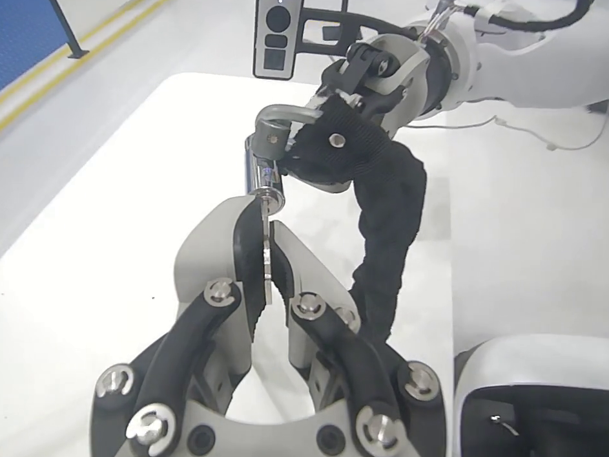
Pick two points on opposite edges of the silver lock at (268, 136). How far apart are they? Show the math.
True size ~ 3.0 cm
Edge pixels: (253, 153), (297, 106)
Apparent size = sqrt((297 - 253)**2 + (153 - 106)**2) = 64 px
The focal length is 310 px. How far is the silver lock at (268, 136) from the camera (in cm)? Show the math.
Depth = focal length * true size / apparent size = 310 * 3.0 / 64 = 14.5 cm
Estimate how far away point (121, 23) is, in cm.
288.7
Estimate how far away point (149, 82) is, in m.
2.268
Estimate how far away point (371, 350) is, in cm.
7.5
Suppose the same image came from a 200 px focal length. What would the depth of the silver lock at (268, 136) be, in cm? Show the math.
Depth = focal length * true size / apparent size = 200 * 3.0 / 64 = 9.4 cm
